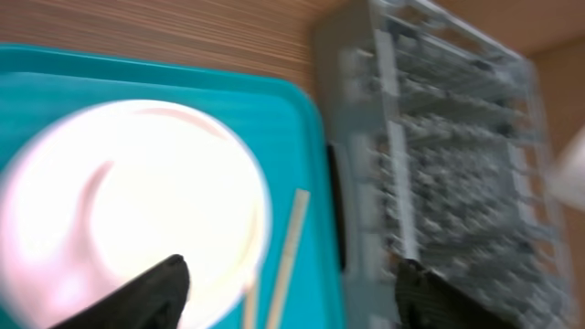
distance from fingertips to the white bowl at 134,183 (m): 0.19
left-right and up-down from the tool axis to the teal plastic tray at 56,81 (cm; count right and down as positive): [-17, -3]
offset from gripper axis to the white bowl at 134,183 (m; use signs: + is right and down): [-0.12, 0.04]
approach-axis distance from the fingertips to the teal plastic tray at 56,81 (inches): 6
